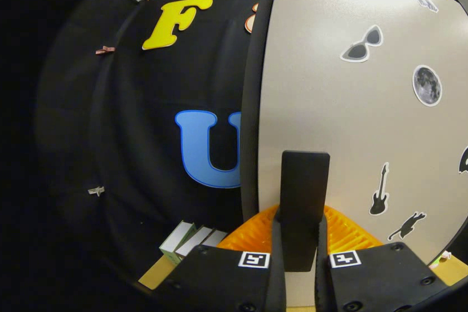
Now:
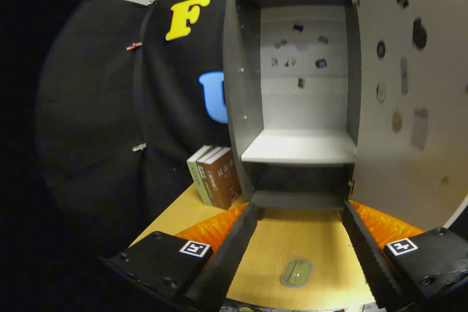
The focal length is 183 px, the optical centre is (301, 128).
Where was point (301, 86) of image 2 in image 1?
hidden
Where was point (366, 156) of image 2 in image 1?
hidden
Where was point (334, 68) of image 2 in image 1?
hidden
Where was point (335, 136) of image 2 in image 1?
hidden
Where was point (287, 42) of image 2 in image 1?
hidden
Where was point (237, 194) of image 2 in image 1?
hidden
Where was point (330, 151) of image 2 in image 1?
hidden
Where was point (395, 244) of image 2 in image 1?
on the gripper
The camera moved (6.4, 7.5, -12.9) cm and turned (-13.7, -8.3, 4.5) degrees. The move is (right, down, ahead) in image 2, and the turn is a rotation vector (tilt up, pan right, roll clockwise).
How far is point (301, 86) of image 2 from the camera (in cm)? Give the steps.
In image 1: hidden, so can't triangulate
Depth by eye ≈ 69.5 cm
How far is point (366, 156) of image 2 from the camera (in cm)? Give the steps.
In image 1: hidden, so can't triangulate
Depth by eye ≈ 41.8 cm
